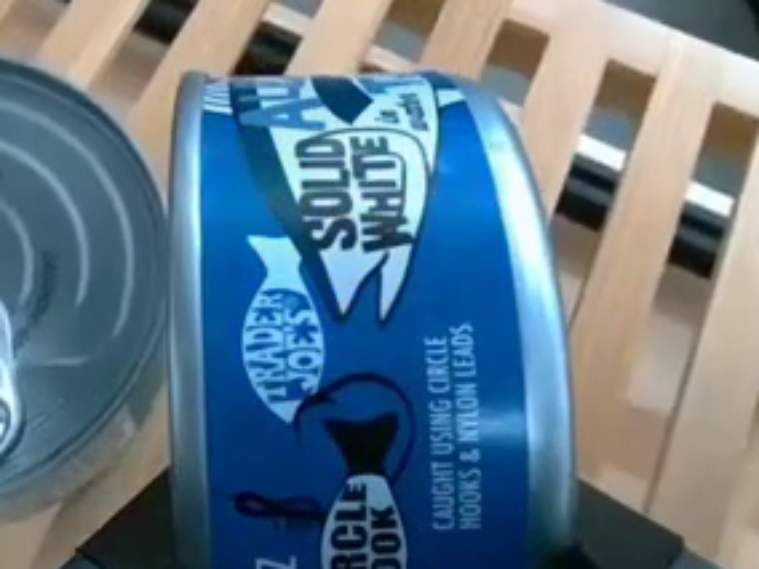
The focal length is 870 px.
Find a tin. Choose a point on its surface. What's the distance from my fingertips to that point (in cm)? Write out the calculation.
Where the fingertips would meet: pixel (369, 481), depth ≈ 10.9 cm
Tin: pixel (370, 439), depth ≈ 7.3 cm
Ahead = object depth − fingertip depth = 7.3 − 10.9 = -3.6 cm
Right of the fingertips ≈ -0.3 cm
Down from the fingertips ≈ -1.0 cm
Distance = √(ahead² + right² + down²) = √((-3.6)² + (-0.3)² + (-1.0)²) = 3.7 cm
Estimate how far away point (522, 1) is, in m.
0.215
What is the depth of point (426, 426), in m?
0.074
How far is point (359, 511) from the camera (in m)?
0.072
